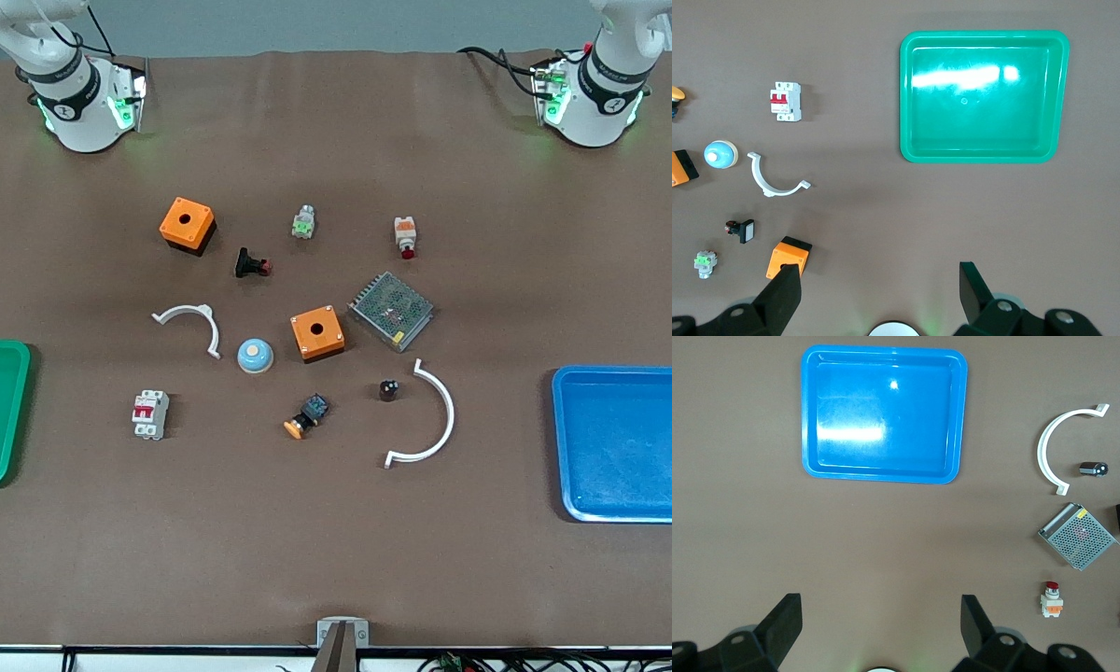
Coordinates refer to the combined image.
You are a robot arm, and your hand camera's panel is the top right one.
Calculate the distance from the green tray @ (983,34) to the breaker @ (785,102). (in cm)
41.0 centimeters
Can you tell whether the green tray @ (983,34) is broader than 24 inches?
no
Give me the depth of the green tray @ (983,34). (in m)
0.525 meters
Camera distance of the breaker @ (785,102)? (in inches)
20.7 inches
